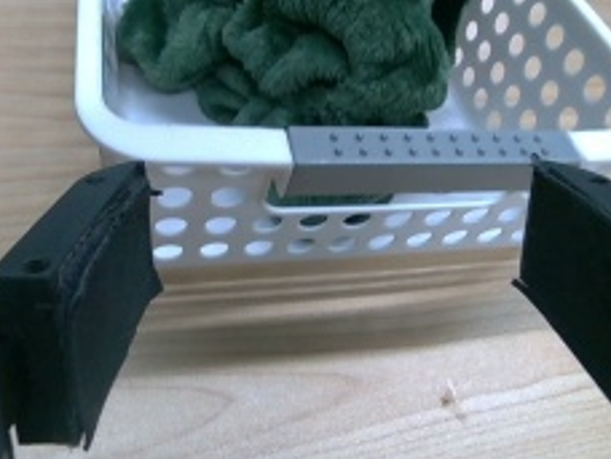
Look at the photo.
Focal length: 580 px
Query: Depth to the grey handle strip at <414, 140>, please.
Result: 14.2 cm.
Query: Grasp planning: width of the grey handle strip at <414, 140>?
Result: 1.6 cm.
